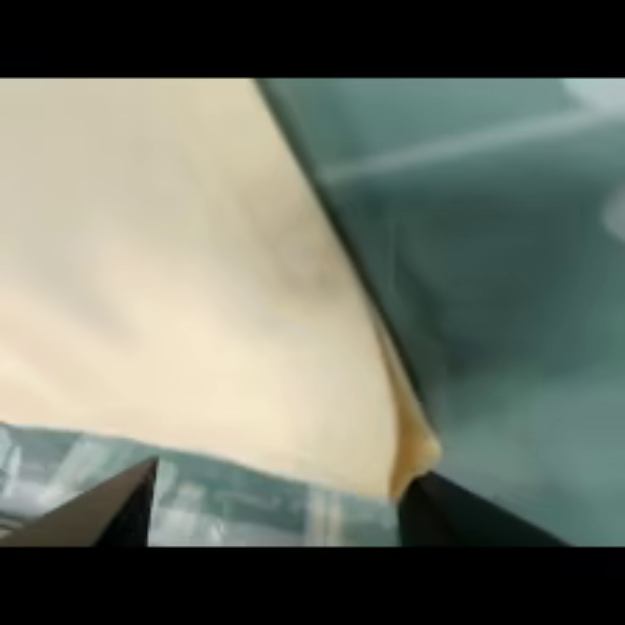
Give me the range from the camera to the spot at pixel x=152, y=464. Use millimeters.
185mm
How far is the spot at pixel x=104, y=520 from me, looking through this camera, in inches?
5.8in
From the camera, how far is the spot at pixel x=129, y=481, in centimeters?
16.9cm
